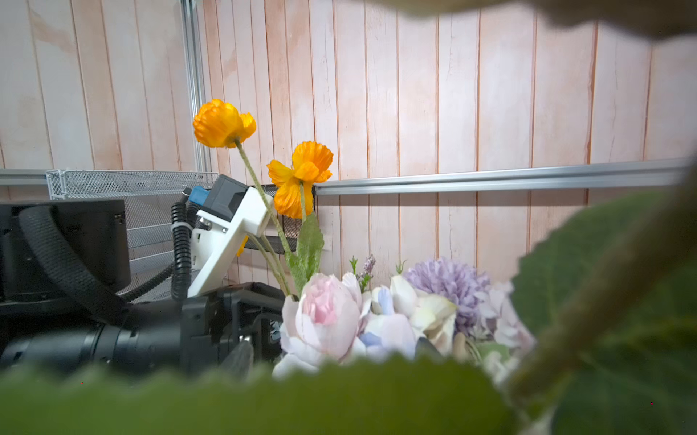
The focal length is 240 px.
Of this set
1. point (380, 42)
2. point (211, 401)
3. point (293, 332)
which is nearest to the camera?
point (211, 401)

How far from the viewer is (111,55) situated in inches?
24.56

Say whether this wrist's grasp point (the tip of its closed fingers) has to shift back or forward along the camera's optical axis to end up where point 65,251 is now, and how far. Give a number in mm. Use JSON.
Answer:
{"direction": "forward", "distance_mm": 44}

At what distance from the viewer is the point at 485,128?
16.52 inches

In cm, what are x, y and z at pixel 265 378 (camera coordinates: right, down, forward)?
(-1.8, 4.2, 6.6)

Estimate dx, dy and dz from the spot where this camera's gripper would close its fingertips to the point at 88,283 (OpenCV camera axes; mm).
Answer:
(-143, -12, 50)

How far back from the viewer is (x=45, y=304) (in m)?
0.14

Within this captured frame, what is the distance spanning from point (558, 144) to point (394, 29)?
13.80 inches

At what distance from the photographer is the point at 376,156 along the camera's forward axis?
1.737 feet

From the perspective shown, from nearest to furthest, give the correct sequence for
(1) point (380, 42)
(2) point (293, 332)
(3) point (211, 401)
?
(3) point (211, 401)
(2) point (293, 332)
(1) point (380, 42)

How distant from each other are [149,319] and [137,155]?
698 millimetres

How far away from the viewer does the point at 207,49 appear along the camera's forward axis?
0.78 m

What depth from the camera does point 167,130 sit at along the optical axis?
0.73m

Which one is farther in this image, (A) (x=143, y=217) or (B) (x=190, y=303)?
(A) (x=143, y=217)

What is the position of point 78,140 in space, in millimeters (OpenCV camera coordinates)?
(-601, -165, 578)

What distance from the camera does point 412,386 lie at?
6.8cm

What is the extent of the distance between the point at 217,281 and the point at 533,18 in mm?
550

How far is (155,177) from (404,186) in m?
0.63

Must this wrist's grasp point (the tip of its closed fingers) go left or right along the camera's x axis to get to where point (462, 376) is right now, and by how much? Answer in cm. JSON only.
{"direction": "right", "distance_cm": 3.8}

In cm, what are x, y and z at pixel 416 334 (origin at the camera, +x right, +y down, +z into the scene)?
(4.4, 5.8, 12.3)

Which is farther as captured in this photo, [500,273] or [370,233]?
[370,233]

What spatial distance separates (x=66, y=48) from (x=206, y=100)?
0.32 m

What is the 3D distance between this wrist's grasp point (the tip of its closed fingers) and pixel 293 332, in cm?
3.9

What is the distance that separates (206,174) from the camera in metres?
0.78

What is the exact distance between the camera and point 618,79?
0.33m

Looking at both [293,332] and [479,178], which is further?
[479,178]

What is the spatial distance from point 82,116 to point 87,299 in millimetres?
685
